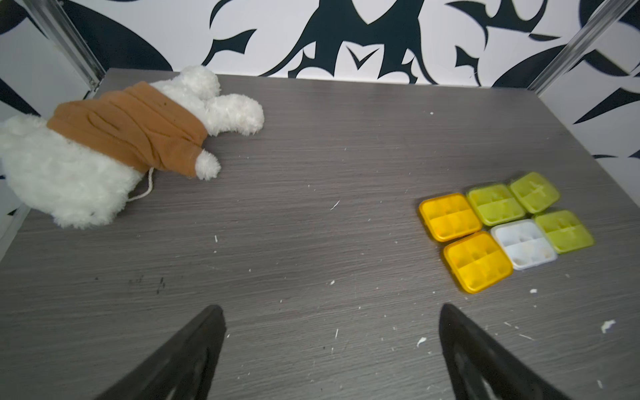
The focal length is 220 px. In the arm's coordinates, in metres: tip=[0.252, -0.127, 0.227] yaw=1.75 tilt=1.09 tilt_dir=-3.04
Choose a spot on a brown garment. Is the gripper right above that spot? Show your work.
Brown garment: pixel (134, 125)
Going straight down, the gripper lands at: (300, 347)
Offset right in the picture ≈ -0.239 m
Offset up in the picture ≈ 0.225 m
Picture right, in the arm's axes = (cos(yaw), sin(yaw)) = (cos(1.75), sin(1.75)) = (-0.178, 0.984)
Picture up, in the arm's axes = (-sin(yaw), cos(yaw)) = (-0.984, -0.178)
Move = offset right × picture right + offset up × picture up = -0.239 × (-0.178, 0.984) + 0.225 × (-0.984, -0.178) = (-0.179, -0.275) m
Target = tip + move = (0.252, -0.127) + (-0.179, -0.275) = (0.073, -0.402) m
Length of the move = √((-0.179)² + (-0.275)²) = 0.328 m
Lined up (within 0.02 m)? 0.328 ≥ 0.02, so no
